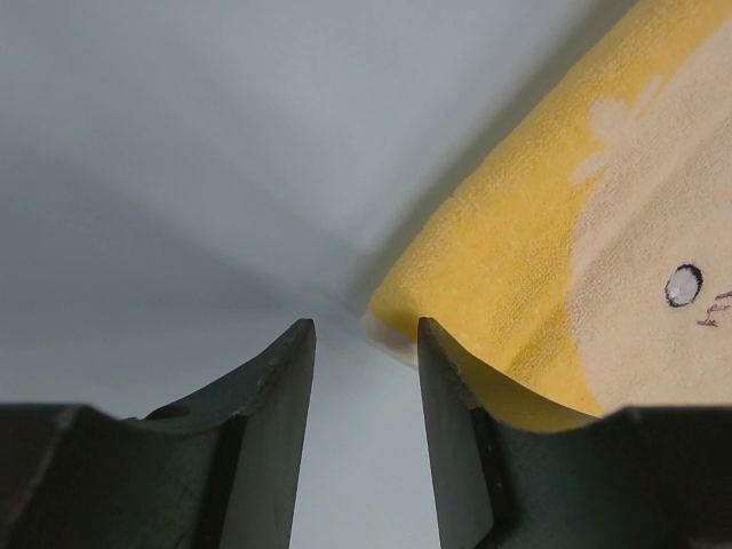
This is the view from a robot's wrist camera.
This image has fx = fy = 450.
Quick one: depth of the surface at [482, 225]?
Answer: About 16.3 centimetres.
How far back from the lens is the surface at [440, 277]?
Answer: Somewhere near 16.5 centimetres.
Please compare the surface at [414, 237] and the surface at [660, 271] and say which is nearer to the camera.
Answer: Should be the surface at [414, 237].
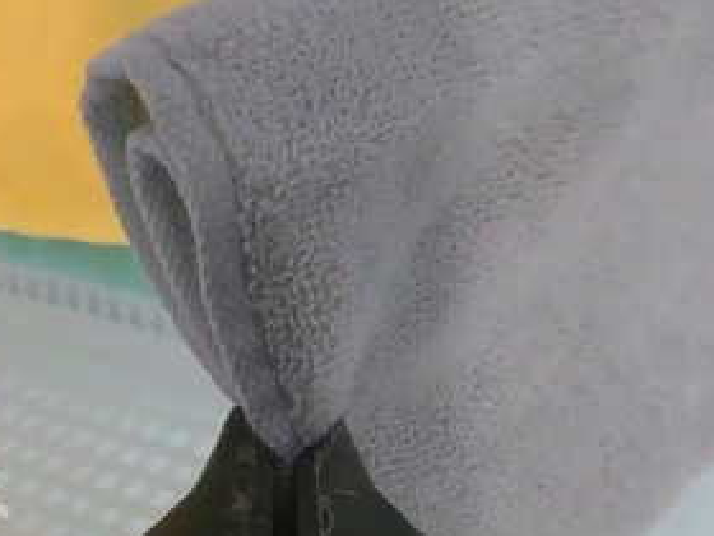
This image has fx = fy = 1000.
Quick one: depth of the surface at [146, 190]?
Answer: About 12.7 centimetres.
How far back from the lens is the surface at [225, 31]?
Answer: Somewhere near 12.8 centimetres.
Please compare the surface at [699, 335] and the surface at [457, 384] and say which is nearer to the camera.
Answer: Should be the surface at [457, 384].
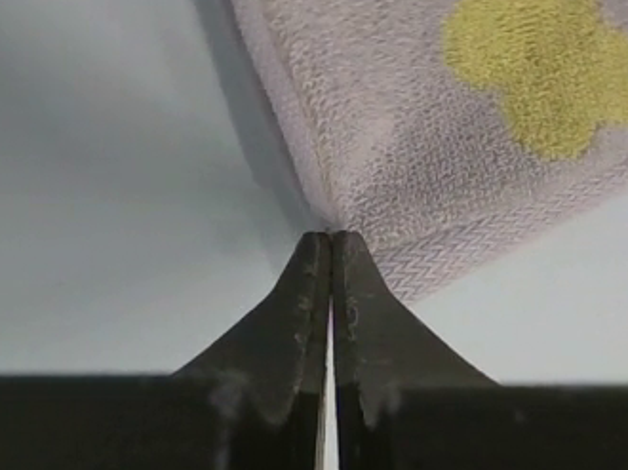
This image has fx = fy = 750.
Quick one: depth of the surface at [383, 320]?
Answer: About 9.8 centimetres.
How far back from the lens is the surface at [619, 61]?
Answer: Somewhere near 16.3 centimetres.
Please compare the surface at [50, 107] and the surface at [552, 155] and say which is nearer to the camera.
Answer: Should be the surface at [50, 107].
